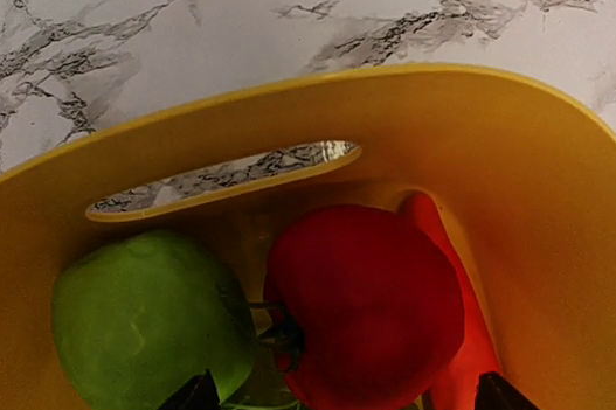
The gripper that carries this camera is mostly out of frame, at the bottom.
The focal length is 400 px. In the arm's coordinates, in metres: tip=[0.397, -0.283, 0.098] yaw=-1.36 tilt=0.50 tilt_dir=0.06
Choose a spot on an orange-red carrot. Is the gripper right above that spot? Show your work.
Orange-red carrot: at (455, 388)
Going straight down, the gripper lands at: (341, 375)
Gap right in the image ≈ 0.051 m
Gap up in the image ≈ -0.027 m
Image right, in the arm's axes = (cos(yaw), sin(yaw)) = (cos(-1.36), sin(-1.36)) = (0.209, -0.978)
Image up, in the arm's axes = (-sin(yaw), cos(yaw)) = (0.978, 0.209)
Move = gap right × image right + gap up × image up = 0.051 × (0.209, -0.978) + (-0.027) × (0.978, 0.209) = (-0.016, -0.056) m
Target = tip + move = (0.397, -0.283) + (-0.016, -0.056) = (0.381, -0.339) m
Distance to move = √((-0.016)² + (-0.056)²) = 0.058 m
Lined up (within 0.02 m)? 0.058 ≥ 0.02, so no
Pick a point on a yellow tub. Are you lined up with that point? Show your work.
Yellow tub: at (551, 213)
Going straight down, the gripper lands at: (341, 375)
Gap right in the image ≈ 0.064 m
Gap up in the image ≈ 0.047 m
Image right, in the arm's axes = (cos(yaw), sin(yaw)) = (cos(-1.36), sin(-1.36)) = (0.209, -0.978)
Image up, in the arm's axes = (-sin(yaw), cos(yaw)) = (0.978, 0.209)
Move = gap right × image right + gap up × image up = 0.064 × (0.209, -0.978) + 0.047 × (0.978, 0.209) = (0.059, -0.053) m
Target = tip + move = (0.397, -0.283) + (0.059, -0.053) = (0.456, -0.336) m
Distance to move = √(0.059² + (-0.053)²) = 0.079 m
Lined up (within 0.02 m)? 0.079 ≥ 0.02, so no
